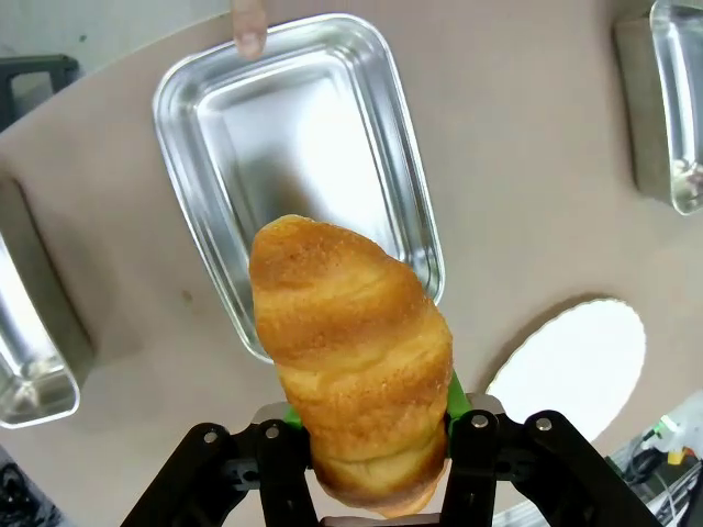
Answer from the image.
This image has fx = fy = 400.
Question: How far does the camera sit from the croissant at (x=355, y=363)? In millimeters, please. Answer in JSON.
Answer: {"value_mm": 100}

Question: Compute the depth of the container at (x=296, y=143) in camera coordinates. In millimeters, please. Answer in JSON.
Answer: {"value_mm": 245}

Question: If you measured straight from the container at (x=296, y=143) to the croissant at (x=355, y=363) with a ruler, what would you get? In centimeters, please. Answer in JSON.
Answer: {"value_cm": 18.2}

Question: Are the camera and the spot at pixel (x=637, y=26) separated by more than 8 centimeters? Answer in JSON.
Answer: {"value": true}

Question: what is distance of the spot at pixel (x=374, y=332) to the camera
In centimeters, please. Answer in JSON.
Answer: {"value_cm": 10.0}

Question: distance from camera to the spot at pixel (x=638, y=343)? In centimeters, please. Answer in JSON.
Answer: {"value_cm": 35.2}

